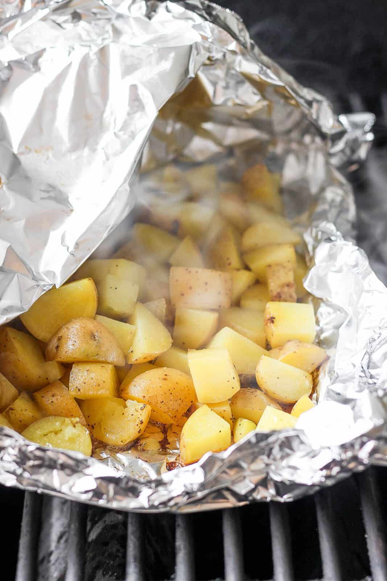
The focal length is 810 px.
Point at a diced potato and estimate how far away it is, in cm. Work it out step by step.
Position in the image: (85, 343)
Edges: (49, 341), (120, 347)
Size in pixels = sqrt((120 - 49)^2 + (347 - 341)^2) = 71 px
Physical size: about 3.5 cm
Depth = focal length * physical size / size in pixels = 810 * 3.5 / 71 = 39.9 cm
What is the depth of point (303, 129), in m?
0.480
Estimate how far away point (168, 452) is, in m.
0.395
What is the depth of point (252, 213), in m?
0.488
